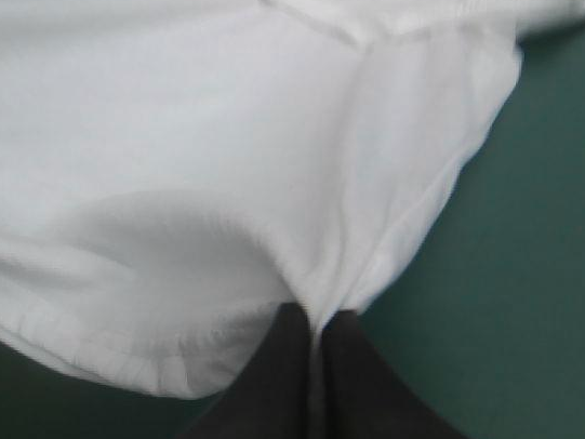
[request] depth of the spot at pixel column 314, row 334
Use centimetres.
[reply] Around 11 centimetres.
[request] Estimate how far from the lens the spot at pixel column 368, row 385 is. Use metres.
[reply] Around 0.08 metres.
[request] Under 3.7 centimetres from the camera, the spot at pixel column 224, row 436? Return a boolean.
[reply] False
